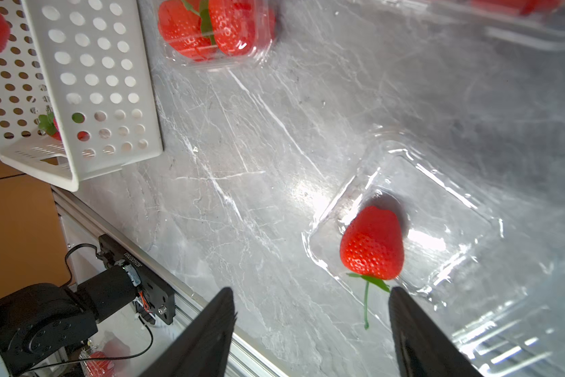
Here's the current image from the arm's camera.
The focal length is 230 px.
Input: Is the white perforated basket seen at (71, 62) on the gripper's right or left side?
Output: Left.
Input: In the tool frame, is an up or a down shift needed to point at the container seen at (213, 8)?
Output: Up.
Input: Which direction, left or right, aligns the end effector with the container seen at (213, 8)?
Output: Left.
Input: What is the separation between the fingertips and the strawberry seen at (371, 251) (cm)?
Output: 5.4 cm.
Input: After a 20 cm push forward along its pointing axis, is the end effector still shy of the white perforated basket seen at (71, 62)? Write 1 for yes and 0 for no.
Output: 0
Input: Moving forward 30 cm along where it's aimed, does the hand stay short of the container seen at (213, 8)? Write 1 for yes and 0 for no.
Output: 0
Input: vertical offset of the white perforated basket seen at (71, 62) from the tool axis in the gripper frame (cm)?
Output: Up: 7.8 cm.
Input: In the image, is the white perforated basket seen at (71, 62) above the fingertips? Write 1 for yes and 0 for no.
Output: 1.
